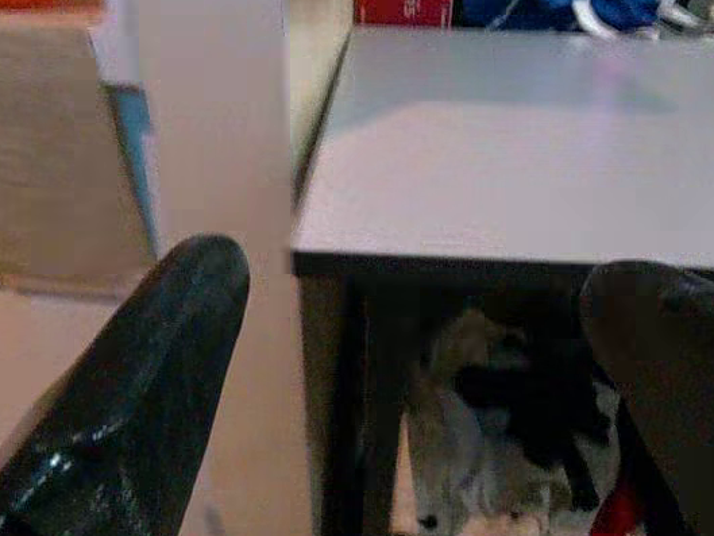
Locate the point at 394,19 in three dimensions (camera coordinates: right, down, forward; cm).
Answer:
(6.0, -40.0, 86.2)

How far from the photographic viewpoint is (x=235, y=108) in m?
0.351

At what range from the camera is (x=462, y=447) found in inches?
27.88

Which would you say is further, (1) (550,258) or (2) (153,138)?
(2) (153,138)

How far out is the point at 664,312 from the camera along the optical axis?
81 mm

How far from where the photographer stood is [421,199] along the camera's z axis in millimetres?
317

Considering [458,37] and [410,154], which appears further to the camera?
[458,37]

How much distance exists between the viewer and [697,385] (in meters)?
0.074

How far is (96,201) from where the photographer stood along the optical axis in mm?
400

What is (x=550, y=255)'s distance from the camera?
26.8cm

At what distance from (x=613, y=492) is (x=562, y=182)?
538 mm

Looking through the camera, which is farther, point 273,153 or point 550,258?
point 273,153

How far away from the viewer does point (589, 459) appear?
717 mm

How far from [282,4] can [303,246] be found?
0.149 meters

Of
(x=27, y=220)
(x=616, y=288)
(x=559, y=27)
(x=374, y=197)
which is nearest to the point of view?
(x=616, y=288)

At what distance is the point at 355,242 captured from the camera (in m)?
0.276

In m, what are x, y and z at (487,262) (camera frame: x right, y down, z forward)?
(0.064, -0.003, 0.267)

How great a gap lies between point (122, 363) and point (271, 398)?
17.86 inches

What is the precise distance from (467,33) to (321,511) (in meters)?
0.691

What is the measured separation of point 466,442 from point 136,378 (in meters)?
0.703

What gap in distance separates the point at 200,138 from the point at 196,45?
0.060 metres

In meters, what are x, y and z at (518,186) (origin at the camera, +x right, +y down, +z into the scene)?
(0.099, -0.050, 0.333)

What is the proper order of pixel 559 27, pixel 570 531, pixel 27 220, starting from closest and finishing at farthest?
1. pixel 27 220
2. pixel 570 531
3. pixel 559 27
